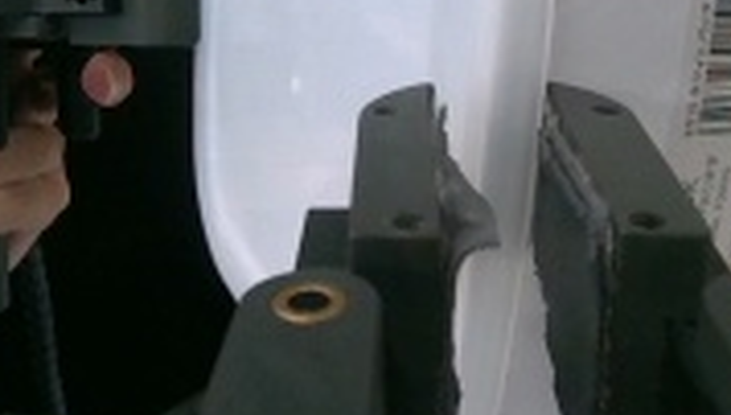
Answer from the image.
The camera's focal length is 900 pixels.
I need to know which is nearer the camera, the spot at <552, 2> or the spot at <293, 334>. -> the spot at <293, 334>
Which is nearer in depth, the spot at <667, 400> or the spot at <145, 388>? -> the spot at <667, 400>
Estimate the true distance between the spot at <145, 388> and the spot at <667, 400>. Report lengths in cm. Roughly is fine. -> about 136 centimetres
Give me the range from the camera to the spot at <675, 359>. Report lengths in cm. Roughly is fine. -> about 8 centimetres
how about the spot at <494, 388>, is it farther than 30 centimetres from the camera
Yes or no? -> no
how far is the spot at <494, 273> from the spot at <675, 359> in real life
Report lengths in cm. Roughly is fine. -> about 3 centimetres
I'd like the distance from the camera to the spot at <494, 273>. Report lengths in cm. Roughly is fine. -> about 11 centimetres
